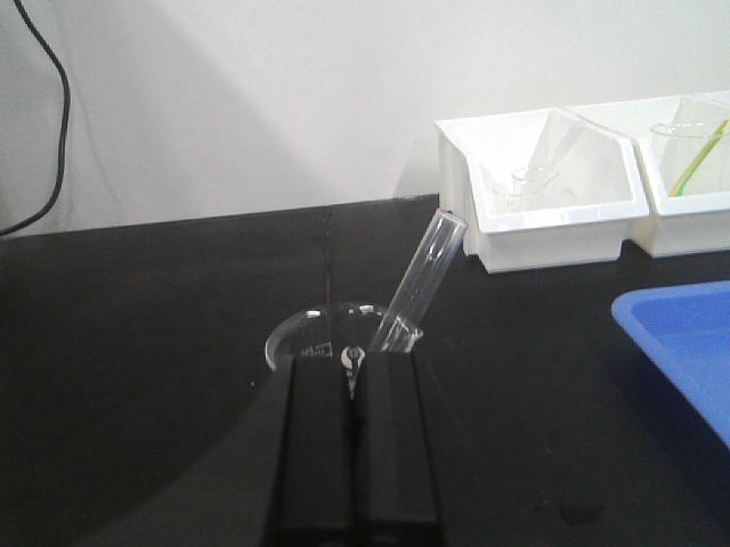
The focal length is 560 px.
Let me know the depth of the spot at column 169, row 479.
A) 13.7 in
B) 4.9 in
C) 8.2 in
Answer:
A
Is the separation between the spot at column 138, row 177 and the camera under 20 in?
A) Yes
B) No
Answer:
B
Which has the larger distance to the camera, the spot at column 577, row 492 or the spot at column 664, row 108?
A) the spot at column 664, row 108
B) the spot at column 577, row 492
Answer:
A
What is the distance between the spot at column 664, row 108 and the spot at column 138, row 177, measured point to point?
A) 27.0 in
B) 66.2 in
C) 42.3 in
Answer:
A
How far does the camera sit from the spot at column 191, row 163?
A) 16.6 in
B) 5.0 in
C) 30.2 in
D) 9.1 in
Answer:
C
